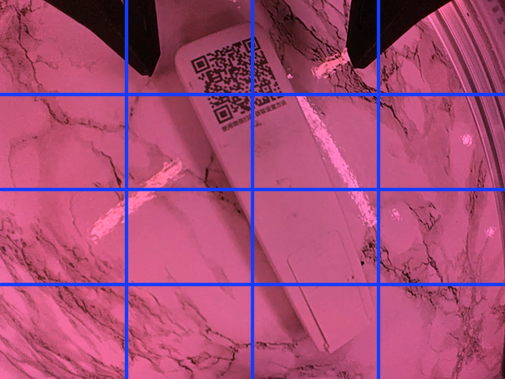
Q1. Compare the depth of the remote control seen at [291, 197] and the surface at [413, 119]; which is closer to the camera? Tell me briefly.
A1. the remote control seen at [291, 197]

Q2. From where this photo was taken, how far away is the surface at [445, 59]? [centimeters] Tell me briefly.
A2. About 13.0 cm from the camera.

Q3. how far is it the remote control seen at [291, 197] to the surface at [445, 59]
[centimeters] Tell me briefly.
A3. Best guess: 13.9 cm.

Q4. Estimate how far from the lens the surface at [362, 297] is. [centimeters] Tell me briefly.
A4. Approximately 11.5 cm.

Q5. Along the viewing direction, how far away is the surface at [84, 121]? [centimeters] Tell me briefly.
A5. Its depth is about 9.8 cm.

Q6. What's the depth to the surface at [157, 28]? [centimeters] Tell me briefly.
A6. Roughly 9.0 cm from the viewpoint.

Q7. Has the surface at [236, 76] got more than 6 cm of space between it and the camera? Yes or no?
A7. yes

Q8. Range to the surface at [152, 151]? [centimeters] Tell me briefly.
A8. Depth: 10.7 cm.

